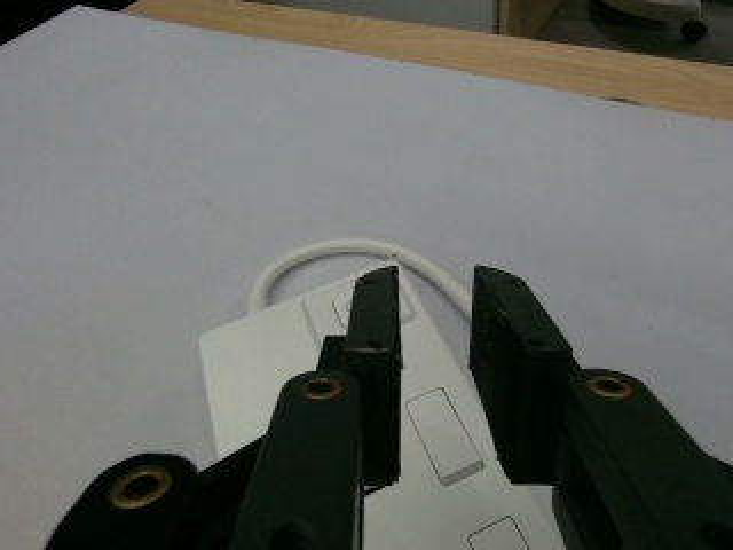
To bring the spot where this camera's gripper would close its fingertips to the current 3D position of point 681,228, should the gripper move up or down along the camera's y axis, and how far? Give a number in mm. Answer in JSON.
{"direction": "up", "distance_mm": 28}

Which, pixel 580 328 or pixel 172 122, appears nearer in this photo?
pixel 580 328

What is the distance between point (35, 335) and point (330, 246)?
5.81 inches

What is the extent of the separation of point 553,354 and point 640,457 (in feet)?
0.064

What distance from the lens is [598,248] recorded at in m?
0.220

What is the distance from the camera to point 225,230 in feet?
0.891

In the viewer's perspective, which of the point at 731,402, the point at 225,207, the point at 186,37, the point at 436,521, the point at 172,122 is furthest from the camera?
the point at 186,37

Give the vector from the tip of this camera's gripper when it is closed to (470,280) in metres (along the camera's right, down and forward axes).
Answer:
(0.032, -0.004, 0.110)

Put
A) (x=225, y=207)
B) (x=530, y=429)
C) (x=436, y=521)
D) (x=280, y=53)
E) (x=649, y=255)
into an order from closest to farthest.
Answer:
1. (x=530, y=429)
2. (x=436, y=521)
3. (x=649, y=255)
4. (x=225, y=207)
5. (x=280, y=53)

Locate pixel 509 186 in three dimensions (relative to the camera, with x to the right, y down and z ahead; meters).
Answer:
(0.075, -0.046, 0.256)

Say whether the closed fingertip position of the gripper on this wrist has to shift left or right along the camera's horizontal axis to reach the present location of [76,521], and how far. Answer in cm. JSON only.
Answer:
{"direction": "left", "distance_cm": 4.6}

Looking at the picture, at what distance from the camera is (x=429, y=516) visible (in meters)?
0.140

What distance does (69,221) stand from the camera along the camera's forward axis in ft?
0.985

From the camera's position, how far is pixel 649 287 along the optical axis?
7.98 inches

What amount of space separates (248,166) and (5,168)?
182 millimetres

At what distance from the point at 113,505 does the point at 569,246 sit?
211 millimetres

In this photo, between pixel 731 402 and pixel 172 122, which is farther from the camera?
pixel 172 122

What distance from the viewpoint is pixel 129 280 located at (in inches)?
10.19

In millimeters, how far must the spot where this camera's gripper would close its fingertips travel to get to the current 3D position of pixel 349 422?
52

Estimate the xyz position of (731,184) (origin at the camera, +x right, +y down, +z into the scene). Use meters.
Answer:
(0.178, -0.044, 0.231)

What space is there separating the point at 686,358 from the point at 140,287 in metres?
0.245

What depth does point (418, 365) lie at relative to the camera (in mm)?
170

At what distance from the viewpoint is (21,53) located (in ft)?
1.586

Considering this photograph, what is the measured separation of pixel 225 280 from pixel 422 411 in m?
0.130

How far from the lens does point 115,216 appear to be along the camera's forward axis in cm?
29.6

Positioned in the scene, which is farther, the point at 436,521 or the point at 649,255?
the point at 649,255

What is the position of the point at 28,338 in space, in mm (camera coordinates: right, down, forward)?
(-161, 30, 245)
